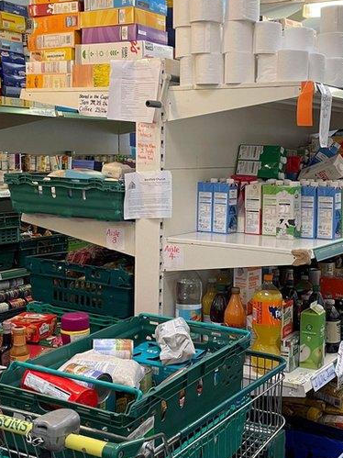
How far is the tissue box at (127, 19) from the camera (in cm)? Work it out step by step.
Endpoints: (78, 17), (165, 19)
True size ≈ 39.0 cm
Apparent size = √((165 − 78)² + (19 − 17)²) = 87 px
Focal length ≈ 670 px
Distance = focal length × true size ÷ apparent size = 670 × 39.0 ÷ 87 = 300.3 cm
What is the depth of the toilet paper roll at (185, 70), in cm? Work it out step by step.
Endpoints: (186, 56), (185, 86)
True size ≈ 11.4 cm
Apparent size = √((186 − 185)² + (86 − 56)²) = 30 px
Distance = focal length × true size ÷ apparent size = 670 × 11.4 ÷ 30 = 254.6 cm
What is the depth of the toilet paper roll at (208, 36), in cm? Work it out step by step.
Endpoints: (190, 37), (222, 37)
True size ≈ 11.8 cm
Apparent size = 222 − 190 = 32 px
Distance = focal length × true size ÷ apparent size = 670 × 11.8 ÷ 32 = 247.1 cm
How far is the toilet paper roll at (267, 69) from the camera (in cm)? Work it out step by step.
Endpoints: (266, 53), (266, 82)
True size ≈ 10.5 cm
Apparent size = 82 − 53 = 29 px
Distance = focal length × true size ÷ apparent size = 670 × 10.5 ÷ 29 = 242.6 cm
